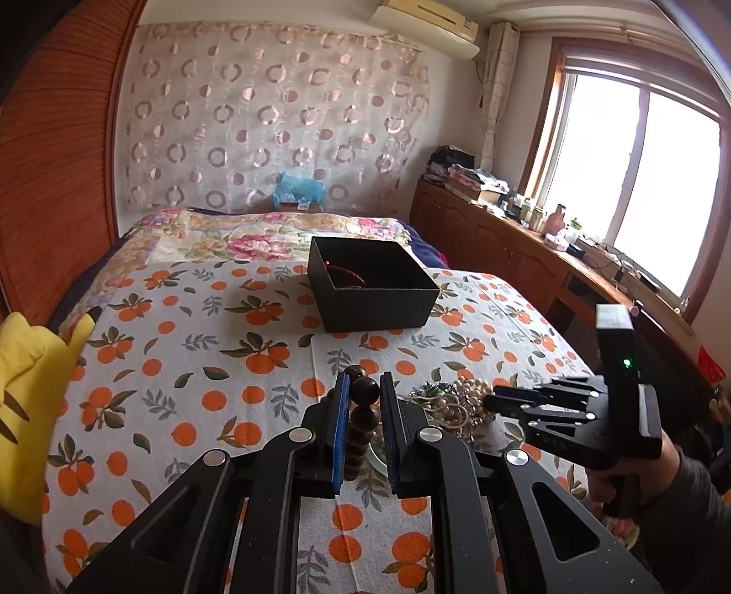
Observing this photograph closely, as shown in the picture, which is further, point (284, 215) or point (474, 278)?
point (284, 215)

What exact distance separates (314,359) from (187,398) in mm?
127

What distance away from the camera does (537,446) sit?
164 millimetres

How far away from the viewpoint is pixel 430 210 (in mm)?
2112

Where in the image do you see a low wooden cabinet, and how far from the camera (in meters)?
(502,246), 1.503 meters

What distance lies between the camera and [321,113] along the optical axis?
5.400ft

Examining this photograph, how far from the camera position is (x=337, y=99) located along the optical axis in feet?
5.27

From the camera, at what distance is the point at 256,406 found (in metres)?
0.21

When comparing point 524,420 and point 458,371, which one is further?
point 458,371

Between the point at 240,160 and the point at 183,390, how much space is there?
1.98 metres

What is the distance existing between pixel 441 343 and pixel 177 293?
1.094ft

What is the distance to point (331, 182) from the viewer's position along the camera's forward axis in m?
2.00

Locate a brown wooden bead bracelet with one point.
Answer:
[365, 395]

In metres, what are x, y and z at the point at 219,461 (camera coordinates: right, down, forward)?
(-0.041, 0.043, 0.063)

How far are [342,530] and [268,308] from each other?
243mm

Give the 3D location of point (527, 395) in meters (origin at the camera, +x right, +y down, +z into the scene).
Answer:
(0.159, 0.082, 0.234)

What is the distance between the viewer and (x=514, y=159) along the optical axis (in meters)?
1.71

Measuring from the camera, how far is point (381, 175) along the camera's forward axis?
205.3cm

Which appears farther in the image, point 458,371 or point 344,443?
point 458,371

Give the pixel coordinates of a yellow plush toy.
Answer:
(27, 389)
